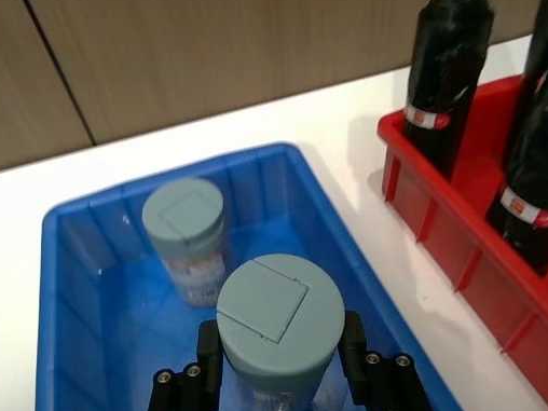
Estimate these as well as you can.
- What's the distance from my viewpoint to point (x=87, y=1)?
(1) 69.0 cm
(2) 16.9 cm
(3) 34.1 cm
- (3)
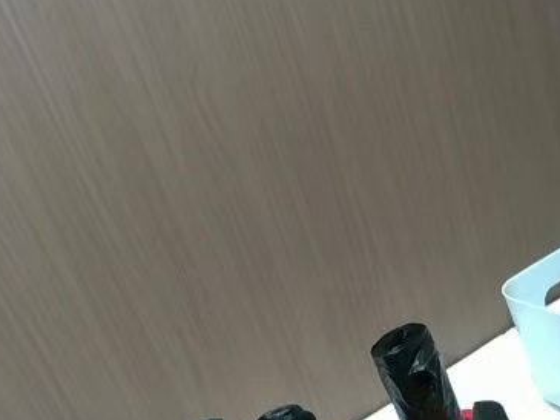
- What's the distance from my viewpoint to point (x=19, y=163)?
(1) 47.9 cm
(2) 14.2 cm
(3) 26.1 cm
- (1)
